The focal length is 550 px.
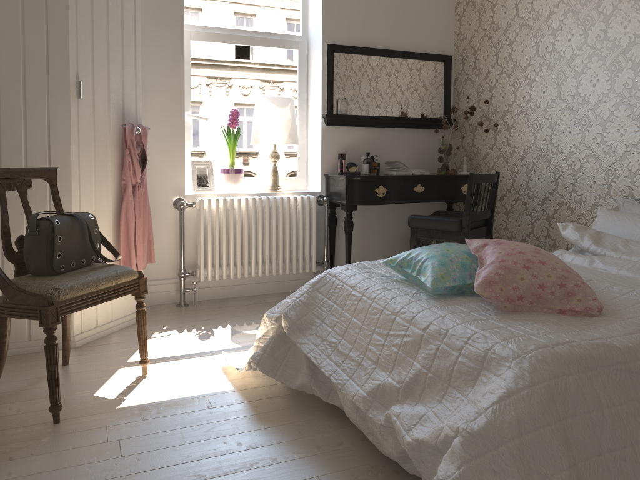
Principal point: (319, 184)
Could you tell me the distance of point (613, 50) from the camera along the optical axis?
3022 millimetres

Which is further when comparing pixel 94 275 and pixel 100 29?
pixel 100 29

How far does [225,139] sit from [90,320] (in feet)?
5.10

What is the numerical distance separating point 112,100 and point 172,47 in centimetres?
70

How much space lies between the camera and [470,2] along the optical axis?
4.12 m

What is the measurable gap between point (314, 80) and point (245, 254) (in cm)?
135

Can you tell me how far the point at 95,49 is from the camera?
9.19 ft

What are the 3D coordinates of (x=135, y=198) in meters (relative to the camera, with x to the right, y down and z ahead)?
(-1.01, 0.08, 3.02)

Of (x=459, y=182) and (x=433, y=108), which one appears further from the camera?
(x=433, y=108)

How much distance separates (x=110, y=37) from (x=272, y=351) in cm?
185

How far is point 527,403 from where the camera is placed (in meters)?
1.14

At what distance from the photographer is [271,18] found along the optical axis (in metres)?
4.00

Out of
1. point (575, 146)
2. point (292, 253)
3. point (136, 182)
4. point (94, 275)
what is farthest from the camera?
point (292, 253)

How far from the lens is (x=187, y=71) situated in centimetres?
374

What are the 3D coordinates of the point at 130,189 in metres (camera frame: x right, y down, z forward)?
(-1.02, 0.03, 2.97)

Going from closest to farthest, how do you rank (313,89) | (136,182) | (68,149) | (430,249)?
(430,249) → (68,149) → (136,182) → (313,89)

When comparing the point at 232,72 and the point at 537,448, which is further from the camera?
the point at 232,72

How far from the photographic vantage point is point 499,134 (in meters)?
3.85

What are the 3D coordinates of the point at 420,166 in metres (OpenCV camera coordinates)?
(0.78, -0.14, 4.24)

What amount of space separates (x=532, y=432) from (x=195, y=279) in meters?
2.76

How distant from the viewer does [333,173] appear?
395 centimetres

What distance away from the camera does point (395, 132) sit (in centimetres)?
413

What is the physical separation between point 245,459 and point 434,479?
0.82 metres
